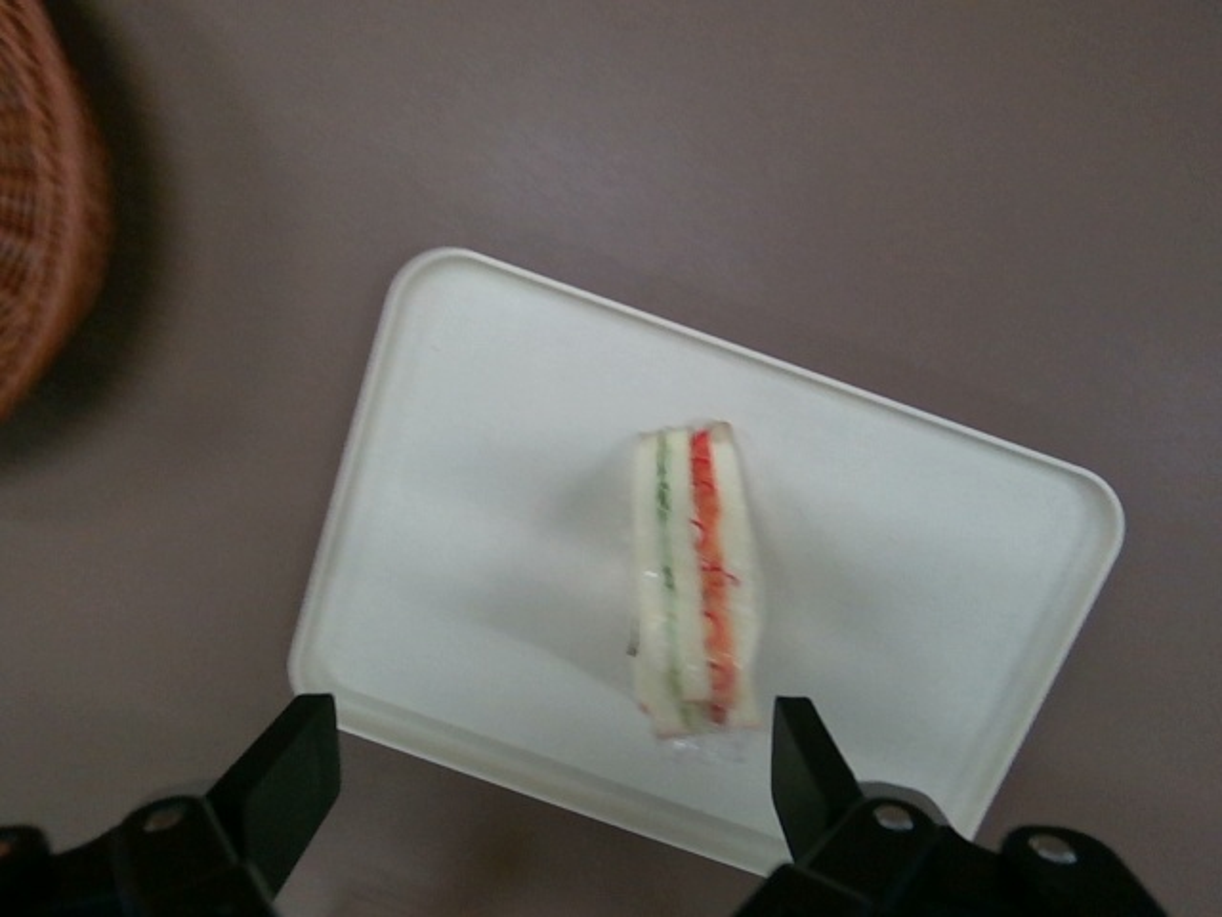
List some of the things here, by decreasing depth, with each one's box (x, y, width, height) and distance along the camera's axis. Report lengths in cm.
- white plastic tray: [290, 250, 833, 621]; 37.4 cm
- wrapped sandwich: [632, 422, 128, 317]; 31.1 cm
- brown wicker basket: [0, 0, 111, 420]; 31.0 cm

